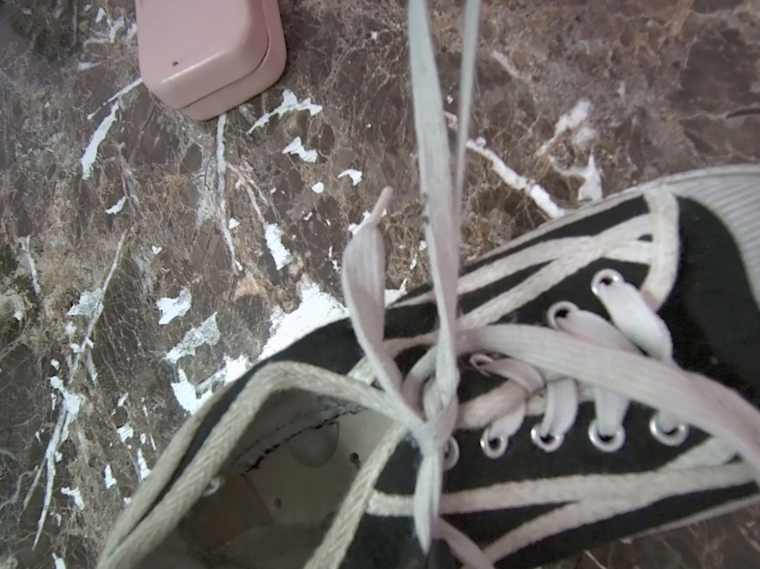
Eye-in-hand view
If the gripper is at the image centre, which way, left or right, must it move in the image to reach the pink case at (210, 41)?
(A) right (B) left
=> B
Panning which way, right or left, would bring the shoe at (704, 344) through the centre of the view before it exits?
(A) right (B) left
=> A
